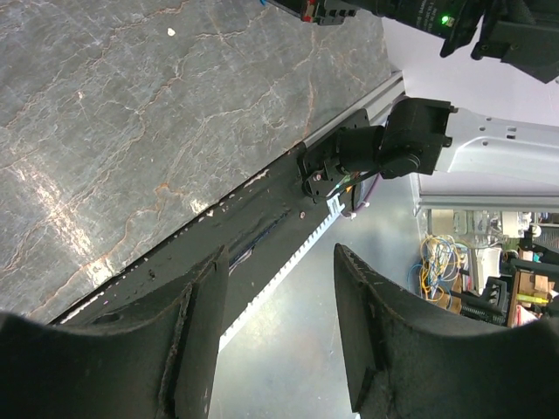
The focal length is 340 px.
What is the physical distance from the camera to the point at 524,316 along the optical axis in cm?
283.2

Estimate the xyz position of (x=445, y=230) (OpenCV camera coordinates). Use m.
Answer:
(0.390, 0.048, 0.826)

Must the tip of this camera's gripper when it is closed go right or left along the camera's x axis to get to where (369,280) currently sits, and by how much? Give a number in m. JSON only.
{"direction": "right", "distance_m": 0.027}

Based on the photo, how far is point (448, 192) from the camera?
76.3 centimetres

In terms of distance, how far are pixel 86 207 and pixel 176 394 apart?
205mm

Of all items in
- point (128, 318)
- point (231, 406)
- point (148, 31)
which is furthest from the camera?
point (231, 406)

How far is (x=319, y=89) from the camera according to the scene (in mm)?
462

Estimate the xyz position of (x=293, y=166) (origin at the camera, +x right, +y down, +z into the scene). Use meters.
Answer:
(0.011, -0.054, 0.422)

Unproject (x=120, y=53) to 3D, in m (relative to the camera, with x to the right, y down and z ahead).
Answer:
(-0.123, -0.117, 0.254)

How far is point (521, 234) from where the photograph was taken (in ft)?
2.356

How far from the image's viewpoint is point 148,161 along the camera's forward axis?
0.900ft

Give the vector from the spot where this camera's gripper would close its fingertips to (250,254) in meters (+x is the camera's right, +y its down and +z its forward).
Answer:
(-0.034, 0.027, 0.215)

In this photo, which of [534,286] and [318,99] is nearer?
[318,99]

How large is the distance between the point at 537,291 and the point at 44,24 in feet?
12.087

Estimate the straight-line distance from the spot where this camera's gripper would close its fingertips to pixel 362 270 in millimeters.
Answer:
46

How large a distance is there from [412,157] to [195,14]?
0.877 feet

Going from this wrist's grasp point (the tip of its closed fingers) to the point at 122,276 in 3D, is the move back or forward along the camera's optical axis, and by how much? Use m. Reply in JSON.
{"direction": "forward", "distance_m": 0.112}

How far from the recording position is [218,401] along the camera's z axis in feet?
1.108

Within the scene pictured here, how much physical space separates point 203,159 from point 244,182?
0.060 meters

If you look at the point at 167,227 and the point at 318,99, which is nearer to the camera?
the point at 167,227

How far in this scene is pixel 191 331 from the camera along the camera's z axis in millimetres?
87

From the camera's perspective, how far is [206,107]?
317mm

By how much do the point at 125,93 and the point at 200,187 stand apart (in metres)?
0.098

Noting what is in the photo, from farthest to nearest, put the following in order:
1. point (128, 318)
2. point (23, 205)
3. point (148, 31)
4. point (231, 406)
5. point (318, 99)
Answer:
point (318, 99) > point (231, 406) > point (148, 31) > point (23, 205) > point (128, 318)

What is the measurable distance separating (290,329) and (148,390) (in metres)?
0.383

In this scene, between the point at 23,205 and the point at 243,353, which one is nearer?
the point at 23,205

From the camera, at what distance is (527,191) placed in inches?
26.23
